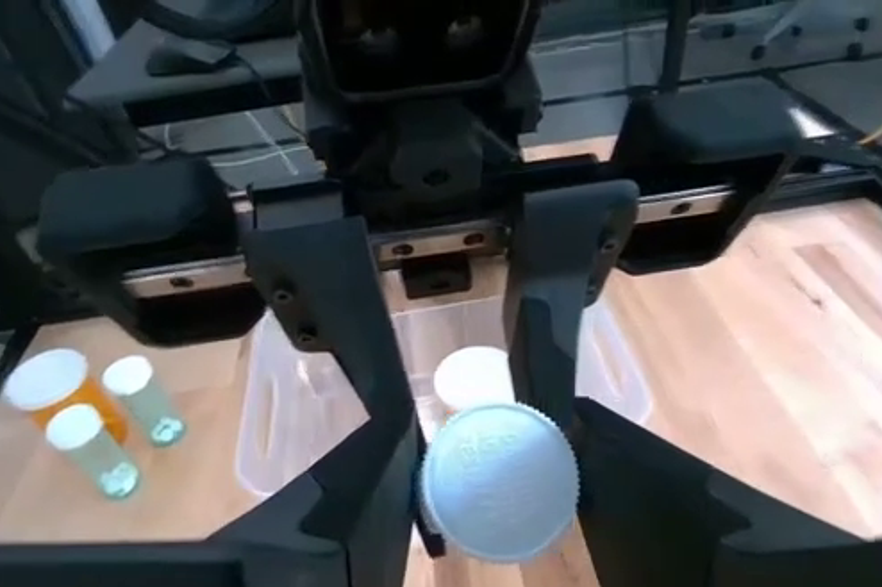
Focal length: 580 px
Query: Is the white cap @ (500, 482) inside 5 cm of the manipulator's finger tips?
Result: Yes.
